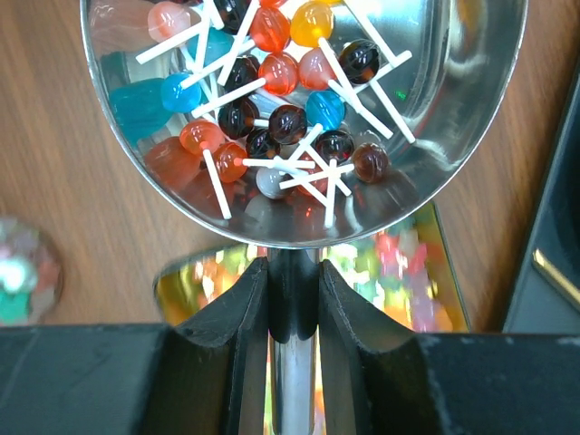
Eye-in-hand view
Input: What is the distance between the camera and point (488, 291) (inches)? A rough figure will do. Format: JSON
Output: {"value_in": 10}
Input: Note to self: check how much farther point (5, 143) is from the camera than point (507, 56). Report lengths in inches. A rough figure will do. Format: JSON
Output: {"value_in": 6}
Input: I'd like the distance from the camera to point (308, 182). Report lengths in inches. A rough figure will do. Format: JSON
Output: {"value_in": 5}
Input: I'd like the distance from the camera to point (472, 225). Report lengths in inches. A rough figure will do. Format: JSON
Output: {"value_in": 10}
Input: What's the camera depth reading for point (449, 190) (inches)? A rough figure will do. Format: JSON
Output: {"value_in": 10}
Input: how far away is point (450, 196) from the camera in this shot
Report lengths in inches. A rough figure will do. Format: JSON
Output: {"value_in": 10}
